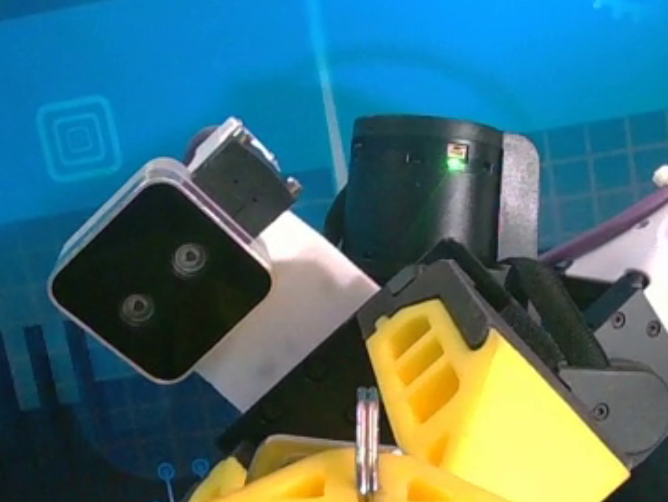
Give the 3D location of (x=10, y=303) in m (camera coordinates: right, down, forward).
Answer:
(-0.322, 0.052, 0.732)

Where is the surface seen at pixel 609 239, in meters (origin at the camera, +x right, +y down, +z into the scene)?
(0.120, -0.005, 0.313)

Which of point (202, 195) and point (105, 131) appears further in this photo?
point (105, 131)

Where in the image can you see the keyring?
(366,433)

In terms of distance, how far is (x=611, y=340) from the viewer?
25.7cm

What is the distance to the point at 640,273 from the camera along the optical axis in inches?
10.95

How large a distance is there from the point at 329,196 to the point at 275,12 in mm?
177

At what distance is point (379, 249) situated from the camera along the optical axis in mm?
241

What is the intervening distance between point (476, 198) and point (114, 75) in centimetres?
53.2

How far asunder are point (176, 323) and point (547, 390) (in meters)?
0.094

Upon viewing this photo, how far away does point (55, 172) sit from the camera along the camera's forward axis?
706 millimetres

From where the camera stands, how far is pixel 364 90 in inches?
26.30

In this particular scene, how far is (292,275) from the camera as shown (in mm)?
194

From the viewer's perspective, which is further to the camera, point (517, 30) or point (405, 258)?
point (517, 30)

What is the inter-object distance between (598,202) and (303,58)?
11.96 inches

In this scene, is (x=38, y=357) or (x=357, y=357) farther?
(x=38, y=357)

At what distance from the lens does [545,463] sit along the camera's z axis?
121 mm

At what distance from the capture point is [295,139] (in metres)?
0.680
